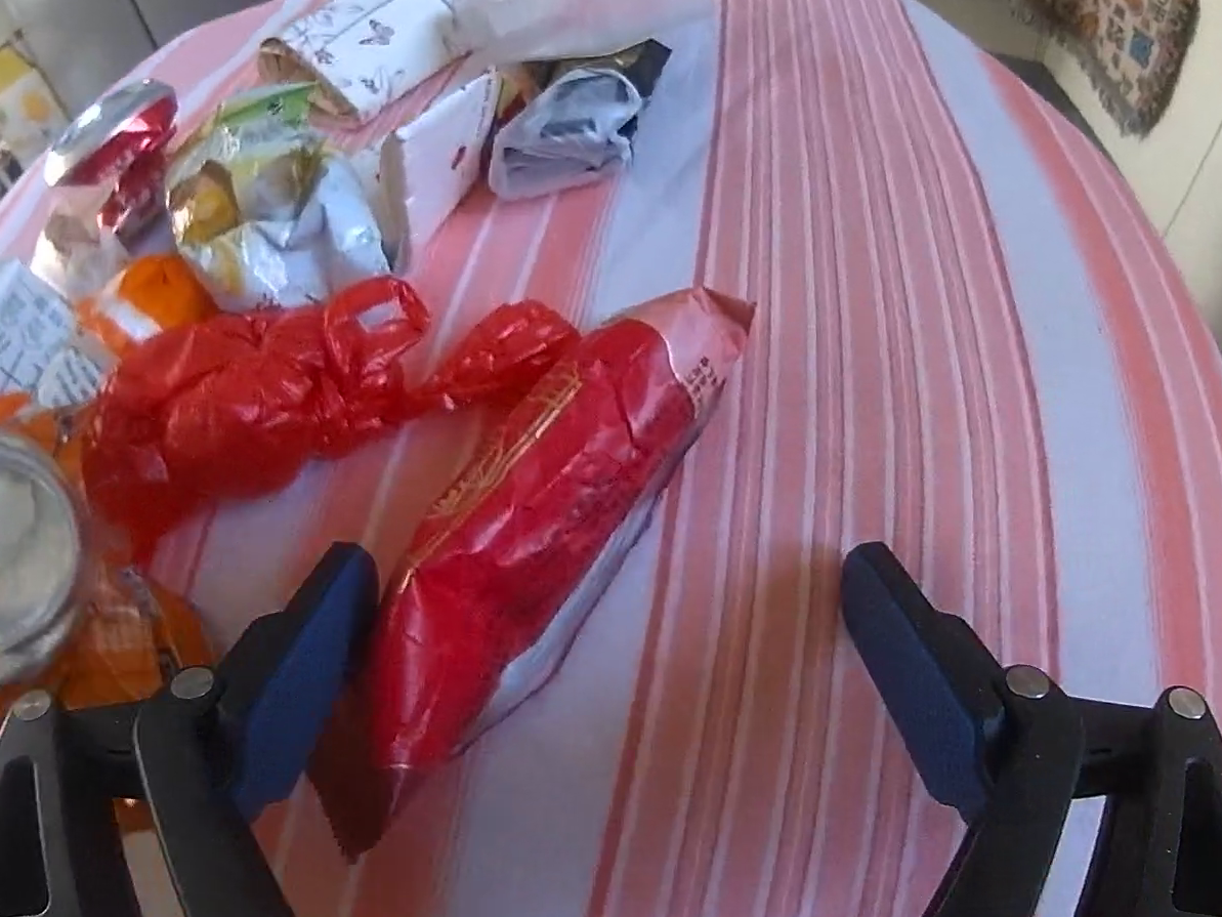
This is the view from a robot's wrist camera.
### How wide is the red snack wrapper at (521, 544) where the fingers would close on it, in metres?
0.034 metres

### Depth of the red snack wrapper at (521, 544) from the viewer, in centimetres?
10.3 centimetres

